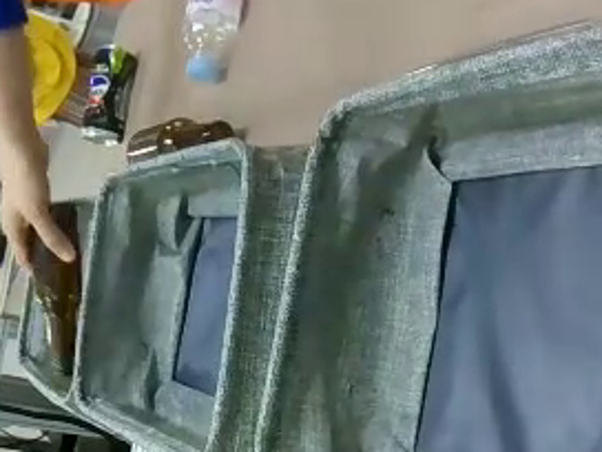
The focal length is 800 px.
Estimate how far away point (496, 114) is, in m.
0.382
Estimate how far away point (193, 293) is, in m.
0.750
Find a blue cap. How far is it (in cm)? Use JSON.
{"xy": [204, 69], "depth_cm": 78.3}
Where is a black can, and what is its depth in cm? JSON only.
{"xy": [116, 65], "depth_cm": 105.3}
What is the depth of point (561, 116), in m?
0.356
